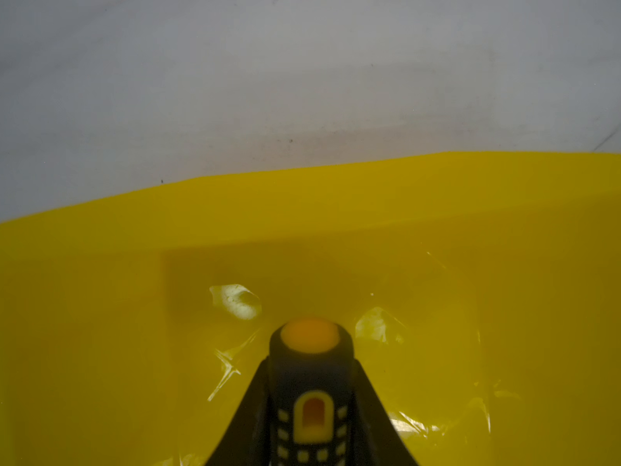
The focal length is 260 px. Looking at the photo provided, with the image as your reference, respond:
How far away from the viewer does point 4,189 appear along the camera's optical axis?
131 millimetres

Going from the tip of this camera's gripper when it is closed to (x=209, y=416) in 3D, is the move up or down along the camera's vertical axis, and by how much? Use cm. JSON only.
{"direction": "down", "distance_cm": 3.6}

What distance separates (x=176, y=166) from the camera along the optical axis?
135 mm

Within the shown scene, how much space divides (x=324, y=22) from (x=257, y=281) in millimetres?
133

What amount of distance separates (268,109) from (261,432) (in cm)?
12.9

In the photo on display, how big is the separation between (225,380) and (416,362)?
0.10m

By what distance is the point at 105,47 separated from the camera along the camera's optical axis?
0.13 m

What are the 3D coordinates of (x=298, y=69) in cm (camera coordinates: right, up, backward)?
(-0.7, 8.1, -13.7)

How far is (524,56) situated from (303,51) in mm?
123

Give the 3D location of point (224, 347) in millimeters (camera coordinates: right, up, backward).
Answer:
(-43, -53, -132)

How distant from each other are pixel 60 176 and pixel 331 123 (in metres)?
0.14

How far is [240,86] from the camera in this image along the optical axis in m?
0.14

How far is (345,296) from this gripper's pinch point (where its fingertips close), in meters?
0.05

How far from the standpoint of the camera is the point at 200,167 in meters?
0.14

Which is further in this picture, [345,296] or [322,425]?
[345,296]

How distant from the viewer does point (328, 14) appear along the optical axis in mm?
138

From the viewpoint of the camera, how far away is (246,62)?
13.6 cm

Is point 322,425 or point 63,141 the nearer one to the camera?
point 322,425

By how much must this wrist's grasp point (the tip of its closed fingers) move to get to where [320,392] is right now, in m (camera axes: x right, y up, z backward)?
(0.003, 0.011, 0.028)

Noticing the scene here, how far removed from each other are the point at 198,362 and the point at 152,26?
0.533ft

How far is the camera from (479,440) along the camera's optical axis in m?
0.13

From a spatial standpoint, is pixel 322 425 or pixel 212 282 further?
pixel 212 282

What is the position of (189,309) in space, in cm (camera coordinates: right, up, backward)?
(-5.9, -3.5, -12.8)

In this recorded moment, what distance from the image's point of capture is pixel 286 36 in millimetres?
137

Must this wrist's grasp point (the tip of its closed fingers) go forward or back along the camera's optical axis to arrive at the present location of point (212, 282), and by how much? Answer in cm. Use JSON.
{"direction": "forward", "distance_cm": 3.5}
